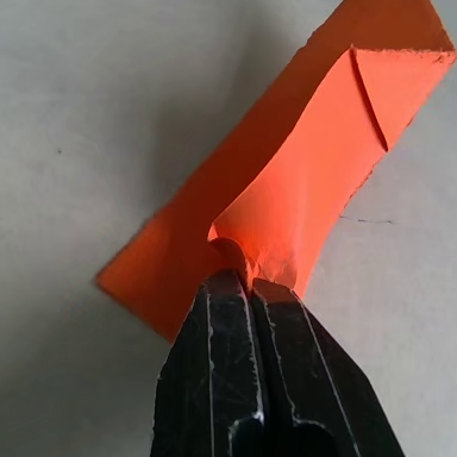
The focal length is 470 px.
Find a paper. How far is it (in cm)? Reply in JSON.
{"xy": [256, 212], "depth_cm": 10.4}
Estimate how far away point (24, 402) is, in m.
0.080
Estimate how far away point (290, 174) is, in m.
0.106
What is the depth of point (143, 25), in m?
0.139
